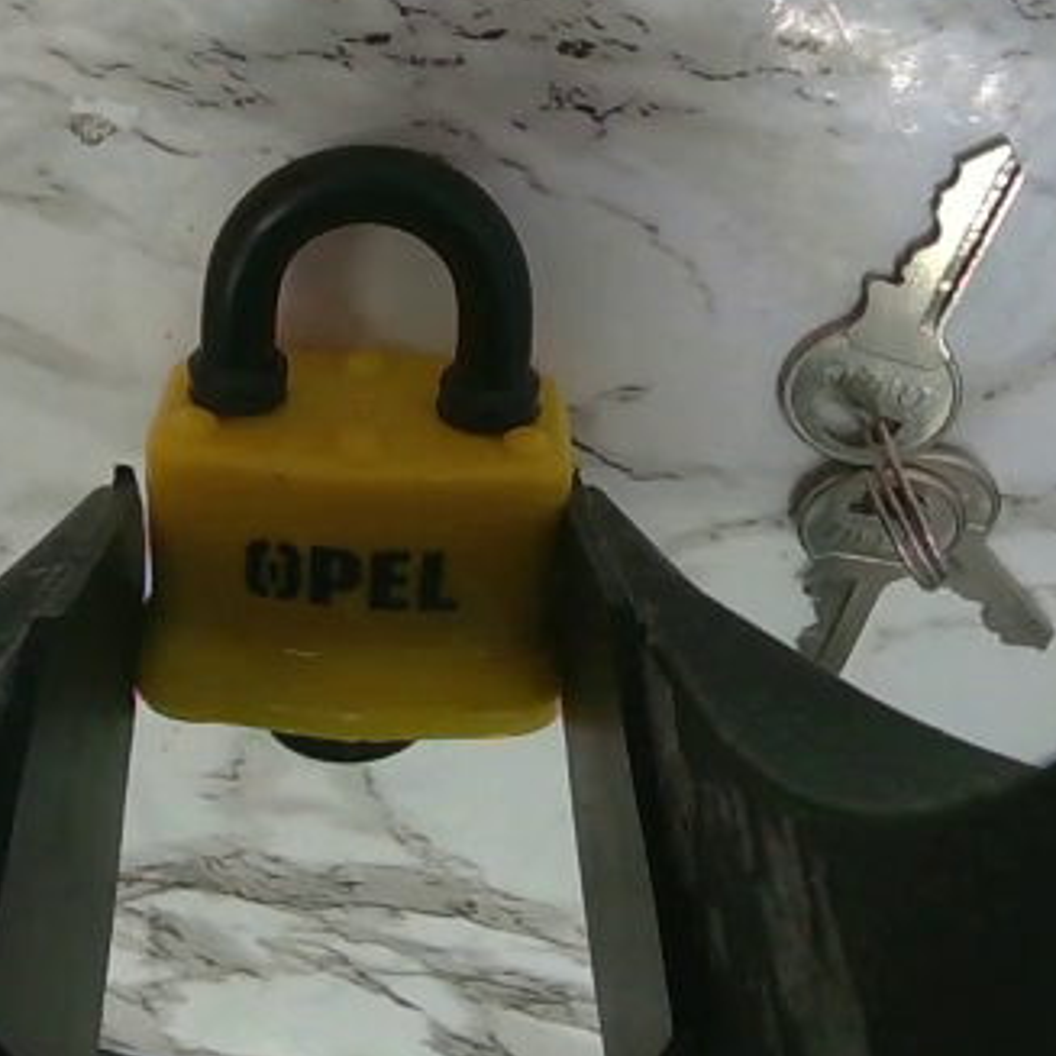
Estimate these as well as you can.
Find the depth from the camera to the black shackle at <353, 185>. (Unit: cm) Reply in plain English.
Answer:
Along the camera's viewing axis, the black shackle at <353, 185> is 12.1 centimetres out.
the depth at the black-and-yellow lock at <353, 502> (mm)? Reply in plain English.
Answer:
The estimated depth of the black-and-yellow lock at <353, 502> from the camera is 125 millimetres.
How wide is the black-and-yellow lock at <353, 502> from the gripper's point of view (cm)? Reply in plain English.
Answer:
A gripper closing on the black-and-yellow lock at <353, 502> needs an opening of about 4.2 centimetres.
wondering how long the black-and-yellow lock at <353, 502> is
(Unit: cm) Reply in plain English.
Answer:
The longest visible dimension of the black-and-yellow lock at <353, 502> is 6.2 centimetres.
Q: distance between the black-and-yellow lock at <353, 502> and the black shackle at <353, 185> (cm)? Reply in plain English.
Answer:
The vector from the black-and-yellow lock at <353, 502> to the black shackle at <353, 185> has a length of 3.1 centimetres.
